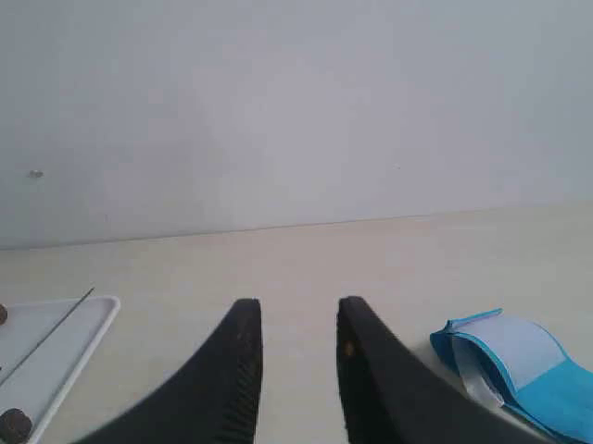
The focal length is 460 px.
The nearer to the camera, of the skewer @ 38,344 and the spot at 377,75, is the skewer @ 38,344.
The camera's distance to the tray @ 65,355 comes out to 0.470 meters.
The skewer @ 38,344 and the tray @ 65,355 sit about 0.046 meters from each other.
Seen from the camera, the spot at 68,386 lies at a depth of 0.424 meters.
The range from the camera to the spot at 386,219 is 0.708 meters.
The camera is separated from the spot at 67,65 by 0.615 meters.
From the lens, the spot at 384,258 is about 0.599 meters away.
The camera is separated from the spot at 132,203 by 0.701 meters.
